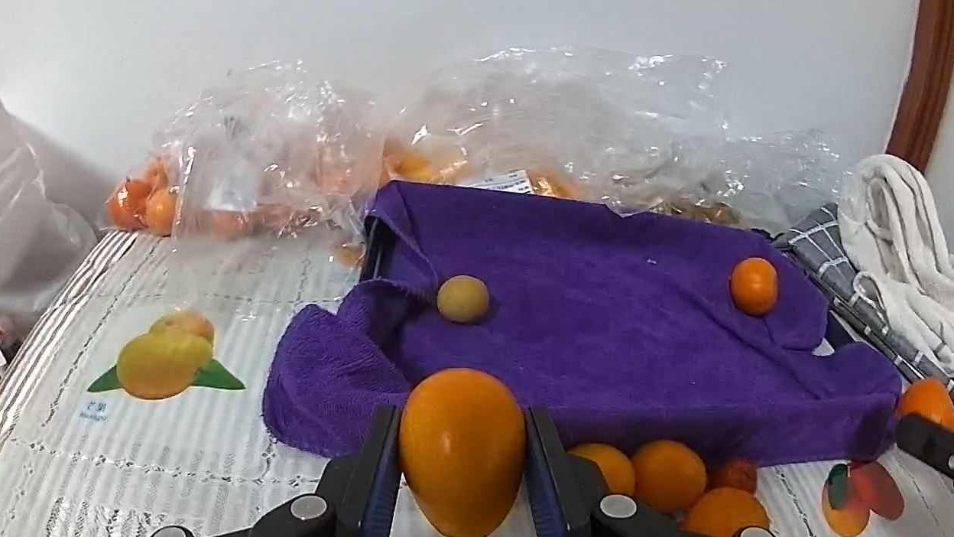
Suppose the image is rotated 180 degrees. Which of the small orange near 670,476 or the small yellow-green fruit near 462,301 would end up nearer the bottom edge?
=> the small yellow-green fruit
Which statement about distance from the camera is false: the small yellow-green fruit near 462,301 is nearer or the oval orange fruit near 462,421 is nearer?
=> the small yellow-green fruit is nearer
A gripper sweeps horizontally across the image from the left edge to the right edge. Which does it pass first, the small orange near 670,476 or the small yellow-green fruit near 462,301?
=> the small yellow-green fruit
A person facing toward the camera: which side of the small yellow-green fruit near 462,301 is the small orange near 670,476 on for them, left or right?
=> left
